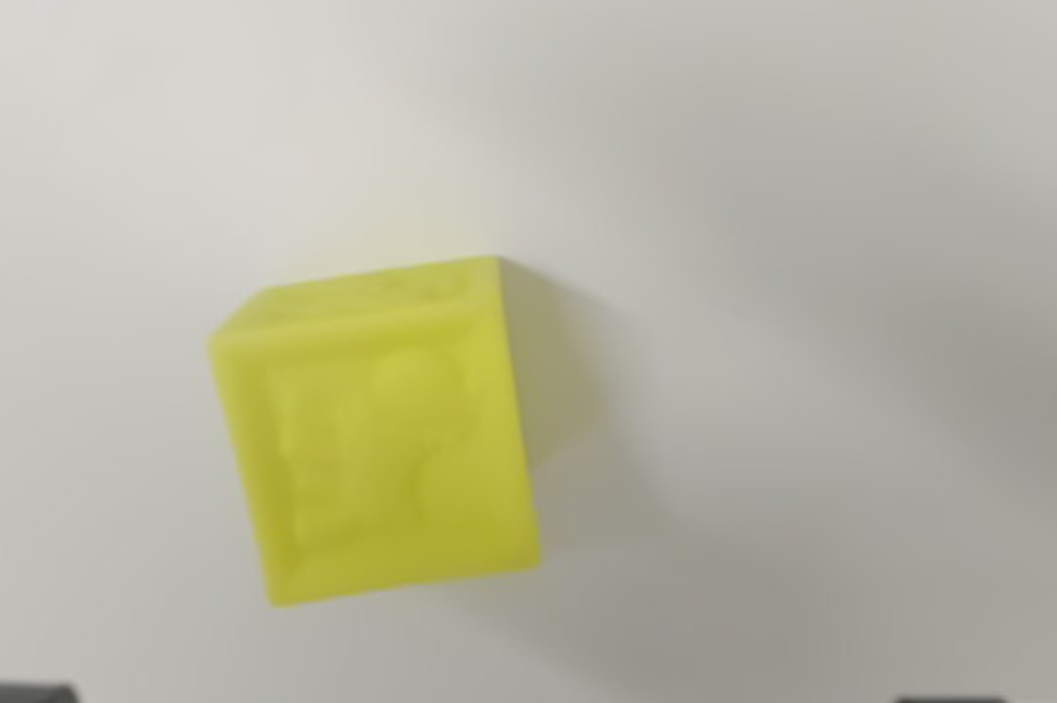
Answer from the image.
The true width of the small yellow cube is 52 mm.
